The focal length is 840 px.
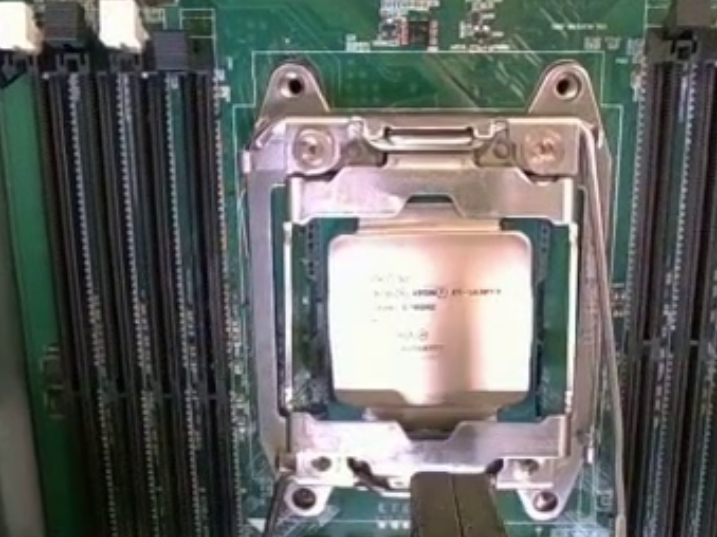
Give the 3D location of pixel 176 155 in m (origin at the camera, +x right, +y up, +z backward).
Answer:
(-0.038, 0.024, -0.175)

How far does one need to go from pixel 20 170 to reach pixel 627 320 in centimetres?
13.4

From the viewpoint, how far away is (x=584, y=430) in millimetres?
186

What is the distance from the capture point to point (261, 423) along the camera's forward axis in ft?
0.627

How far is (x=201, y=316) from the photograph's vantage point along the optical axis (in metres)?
0.185

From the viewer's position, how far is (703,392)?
18.1 centimetres

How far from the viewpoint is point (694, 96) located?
0.542 feet

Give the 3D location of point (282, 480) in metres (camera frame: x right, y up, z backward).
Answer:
(-0.017, -0.049, -0.191)

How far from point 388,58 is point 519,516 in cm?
11.0

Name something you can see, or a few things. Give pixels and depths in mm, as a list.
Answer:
- cpu (432, 307): 172 mm

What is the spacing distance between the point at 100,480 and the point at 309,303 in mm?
67

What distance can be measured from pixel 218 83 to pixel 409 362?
7.0 centimetres

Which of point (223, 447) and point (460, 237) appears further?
point (223, 447)

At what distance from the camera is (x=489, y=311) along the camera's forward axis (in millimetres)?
172

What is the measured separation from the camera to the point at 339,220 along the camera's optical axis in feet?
0.573

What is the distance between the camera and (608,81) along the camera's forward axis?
0.550ft

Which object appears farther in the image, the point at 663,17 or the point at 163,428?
the point at 163,428

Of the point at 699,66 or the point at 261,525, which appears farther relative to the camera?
the point at 261,525
